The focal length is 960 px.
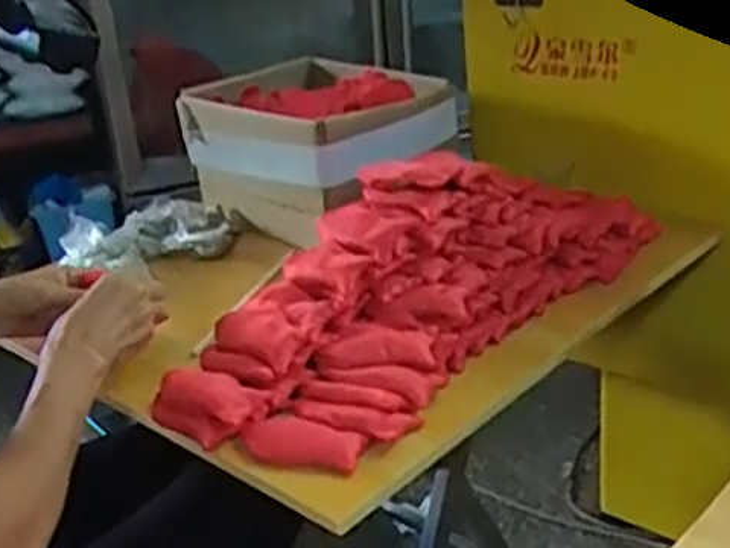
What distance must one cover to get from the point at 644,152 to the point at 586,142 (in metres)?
0.062

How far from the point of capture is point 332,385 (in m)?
0.757

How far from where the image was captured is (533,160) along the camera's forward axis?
1.087 m

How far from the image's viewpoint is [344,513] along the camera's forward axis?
2.135 feet

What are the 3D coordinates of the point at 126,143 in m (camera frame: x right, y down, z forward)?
(-0.446, -0.244, 1.803)

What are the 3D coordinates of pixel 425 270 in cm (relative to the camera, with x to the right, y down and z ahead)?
(5.1, -0.3, 82.1)

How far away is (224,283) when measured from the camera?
3.488 ft

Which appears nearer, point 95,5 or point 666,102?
point 666,102

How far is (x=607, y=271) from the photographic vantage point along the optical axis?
0.900 m

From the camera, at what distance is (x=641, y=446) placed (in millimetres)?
1308

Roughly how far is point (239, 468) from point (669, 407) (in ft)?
2.497

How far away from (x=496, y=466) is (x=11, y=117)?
1176 mm

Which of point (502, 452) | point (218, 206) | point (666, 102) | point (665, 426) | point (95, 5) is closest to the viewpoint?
point (666, 102)

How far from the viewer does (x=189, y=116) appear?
1086mm

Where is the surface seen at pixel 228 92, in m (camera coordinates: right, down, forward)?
(-0.161, -0.214, 1.135)

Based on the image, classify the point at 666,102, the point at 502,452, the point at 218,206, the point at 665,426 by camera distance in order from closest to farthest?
the point at 666,102
the point at 218,206
the point at 665,426
the point at 502,452

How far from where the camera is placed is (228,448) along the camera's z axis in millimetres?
721

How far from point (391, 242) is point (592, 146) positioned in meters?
0.338

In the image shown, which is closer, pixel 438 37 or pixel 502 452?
pixel 502 452

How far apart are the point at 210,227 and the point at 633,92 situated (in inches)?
18.53

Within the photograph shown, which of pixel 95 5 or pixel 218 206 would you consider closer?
pixel 218 206

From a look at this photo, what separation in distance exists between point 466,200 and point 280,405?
0.255 m

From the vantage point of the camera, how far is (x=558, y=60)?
104.7 centimetres
